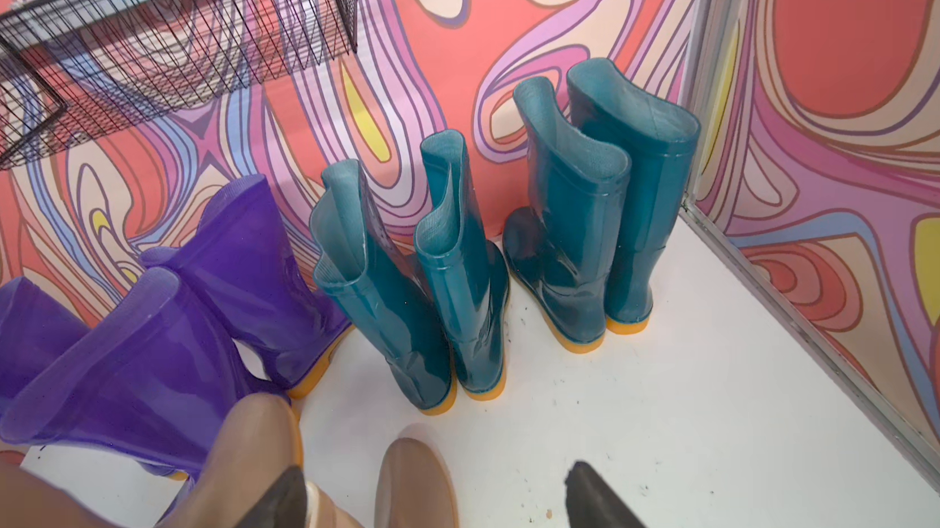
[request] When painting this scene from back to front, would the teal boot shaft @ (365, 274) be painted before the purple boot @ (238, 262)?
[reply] no
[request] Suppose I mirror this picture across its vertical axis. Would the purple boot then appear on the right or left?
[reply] right
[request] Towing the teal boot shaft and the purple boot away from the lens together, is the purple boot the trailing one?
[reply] no
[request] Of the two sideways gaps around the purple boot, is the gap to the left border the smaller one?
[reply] yes
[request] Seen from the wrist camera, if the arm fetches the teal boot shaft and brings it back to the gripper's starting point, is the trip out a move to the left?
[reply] yes
